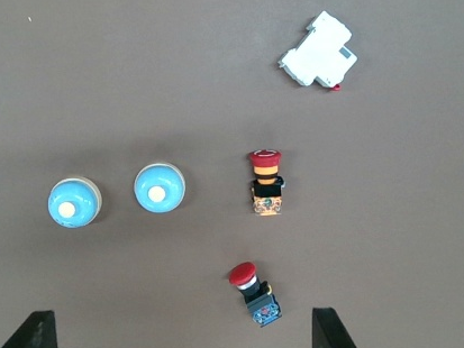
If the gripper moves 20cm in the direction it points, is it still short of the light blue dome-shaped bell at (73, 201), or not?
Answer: Yes.
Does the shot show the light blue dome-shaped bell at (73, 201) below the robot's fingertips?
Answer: No.
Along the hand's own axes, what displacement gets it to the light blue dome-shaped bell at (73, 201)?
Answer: 15.1cm to the left, 3.1cm down, 35.2cm forward.
